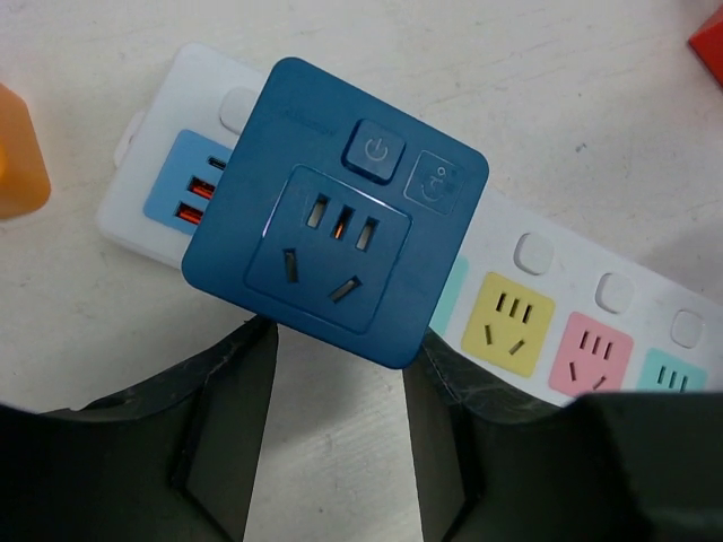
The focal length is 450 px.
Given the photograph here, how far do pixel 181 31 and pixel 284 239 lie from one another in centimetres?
14.1

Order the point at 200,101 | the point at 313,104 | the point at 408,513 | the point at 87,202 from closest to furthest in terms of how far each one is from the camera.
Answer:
the point at 313,104 < the point at 200,101 < the point at 87,202 < the point at 408,513

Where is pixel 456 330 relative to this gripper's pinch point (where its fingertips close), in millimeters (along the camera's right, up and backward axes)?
(46, -5, -22)

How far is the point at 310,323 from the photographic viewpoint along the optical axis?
101 millimetres

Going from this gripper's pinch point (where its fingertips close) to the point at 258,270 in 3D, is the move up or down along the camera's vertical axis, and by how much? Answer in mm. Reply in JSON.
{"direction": "up", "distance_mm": 18}

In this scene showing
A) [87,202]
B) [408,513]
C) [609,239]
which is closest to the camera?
[87,202]

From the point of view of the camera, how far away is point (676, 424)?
0.109 ft

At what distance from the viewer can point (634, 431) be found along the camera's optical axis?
33mm

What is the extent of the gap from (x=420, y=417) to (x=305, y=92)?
0.081 metres

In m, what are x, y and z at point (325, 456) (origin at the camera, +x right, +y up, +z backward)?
(-0.012, -0.078, -0.190)

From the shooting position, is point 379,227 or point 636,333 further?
point 636,333

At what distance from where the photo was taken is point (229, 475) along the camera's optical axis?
9.9cm

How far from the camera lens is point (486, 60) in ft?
0.707

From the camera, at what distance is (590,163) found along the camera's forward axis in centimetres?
22.5

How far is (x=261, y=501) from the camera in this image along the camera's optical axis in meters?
0.184

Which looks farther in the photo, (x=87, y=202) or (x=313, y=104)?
(x=87, y=202)

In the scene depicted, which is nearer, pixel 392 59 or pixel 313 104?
pixel 313 104

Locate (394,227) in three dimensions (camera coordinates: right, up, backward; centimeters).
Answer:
(1.0, 1.1, -10.6)

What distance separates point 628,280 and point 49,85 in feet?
0.825

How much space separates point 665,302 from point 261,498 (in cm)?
19.3

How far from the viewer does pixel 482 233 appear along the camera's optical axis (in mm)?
176

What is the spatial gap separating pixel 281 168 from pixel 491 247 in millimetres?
105

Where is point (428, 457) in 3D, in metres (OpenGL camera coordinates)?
(0.016, -0.039, -0.095)

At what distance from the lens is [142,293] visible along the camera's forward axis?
17.8 centimetres

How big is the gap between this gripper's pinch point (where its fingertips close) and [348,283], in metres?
0.049

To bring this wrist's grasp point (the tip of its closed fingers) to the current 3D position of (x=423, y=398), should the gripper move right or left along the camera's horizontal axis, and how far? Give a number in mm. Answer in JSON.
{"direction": "right", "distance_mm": 21}

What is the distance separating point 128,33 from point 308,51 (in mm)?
75
